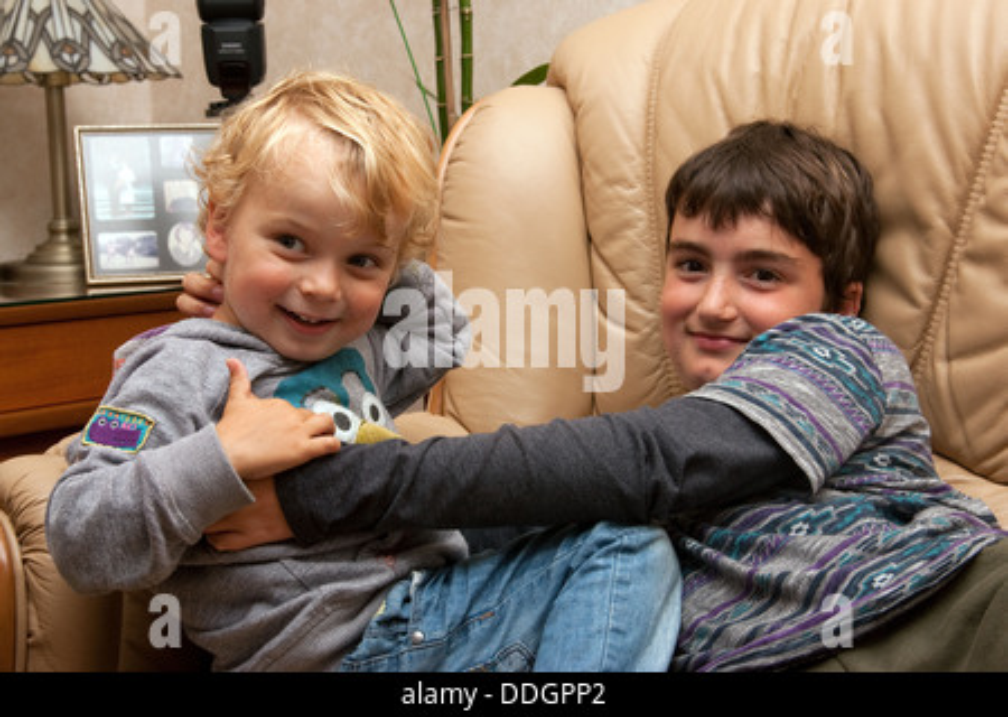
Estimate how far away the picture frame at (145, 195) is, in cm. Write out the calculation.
Edges: (145, 126), (145, 284)
Physical span ≈ 28.2 cm
Span in pixels = 284 − 126 = 158 px
Focal length ≈ 1060 px
Depth = focal length × physical span / span in pixels = 1060 × 28.2 / 158 = 189.2 cm
